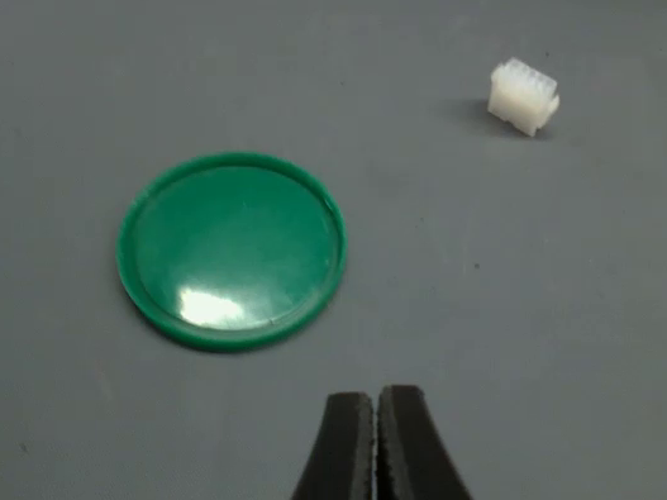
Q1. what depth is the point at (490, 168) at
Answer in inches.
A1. 12.9

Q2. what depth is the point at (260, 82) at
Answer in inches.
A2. 14.0

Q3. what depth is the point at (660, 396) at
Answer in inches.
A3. 10.6

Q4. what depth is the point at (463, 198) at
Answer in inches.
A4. 12.5

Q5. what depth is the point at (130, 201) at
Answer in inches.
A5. 12.4

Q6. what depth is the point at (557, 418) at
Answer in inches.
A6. 10.4

